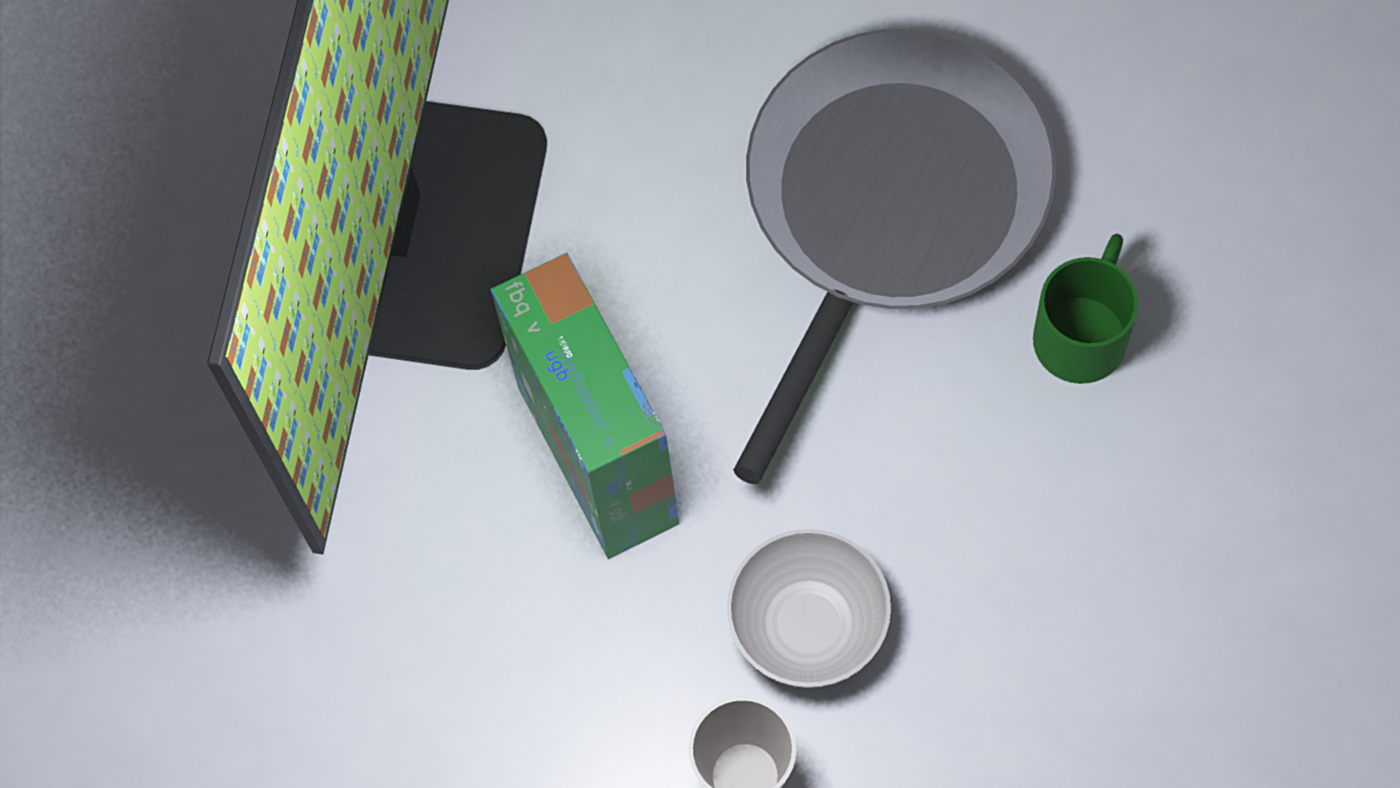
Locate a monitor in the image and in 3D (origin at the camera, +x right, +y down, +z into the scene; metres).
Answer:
[348,232], at (-0.244, -0.112, 1.935)

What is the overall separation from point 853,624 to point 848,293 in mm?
257

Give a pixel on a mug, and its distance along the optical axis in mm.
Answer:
(1085, 317), 2155 mm

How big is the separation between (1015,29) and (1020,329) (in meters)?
0.261

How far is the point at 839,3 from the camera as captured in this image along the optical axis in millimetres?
2264

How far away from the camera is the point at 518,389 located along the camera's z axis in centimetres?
215.6

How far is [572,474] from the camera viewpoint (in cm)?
204.7

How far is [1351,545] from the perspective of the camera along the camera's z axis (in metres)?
2.086

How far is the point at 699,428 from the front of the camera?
2.139 m

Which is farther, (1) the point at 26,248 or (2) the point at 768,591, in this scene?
(1) the point at 26,248

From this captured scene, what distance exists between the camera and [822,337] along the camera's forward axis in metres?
2.107

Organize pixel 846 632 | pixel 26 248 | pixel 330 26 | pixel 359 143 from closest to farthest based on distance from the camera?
1. pixel 330 26
2. pixel 359 143
3. pixel 846 632
4. pixel 26 248

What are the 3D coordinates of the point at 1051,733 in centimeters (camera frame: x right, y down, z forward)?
(25.7, 24.9, 204.4)

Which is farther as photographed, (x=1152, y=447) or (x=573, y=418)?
(x=1152, y=447)

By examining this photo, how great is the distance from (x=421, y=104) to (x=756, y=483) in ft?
1.262

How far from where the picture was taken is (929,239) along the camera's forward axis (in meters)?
2.183

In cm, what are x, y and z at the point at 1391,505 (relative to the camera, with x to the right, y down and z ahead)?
(51.9, 8.4, 209.6)

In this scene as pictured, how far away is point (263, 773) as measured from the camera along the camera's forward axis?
2056 mm

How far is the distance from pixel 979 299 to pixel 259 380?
64.9 cm
